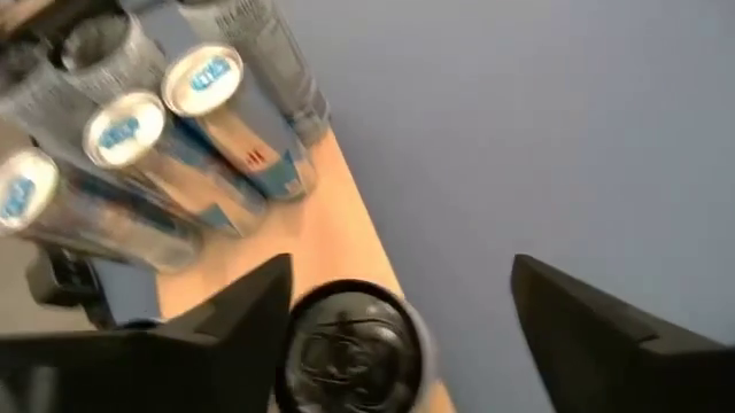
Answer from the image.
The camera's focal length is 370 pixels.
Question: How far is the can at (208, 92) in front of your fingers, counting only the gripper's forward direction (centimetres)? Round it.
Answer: Approx. 13 cm.

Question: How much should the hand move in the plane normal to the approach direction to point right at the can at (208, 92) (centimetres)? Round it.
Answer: Move 11 cm left and 4 cm up.

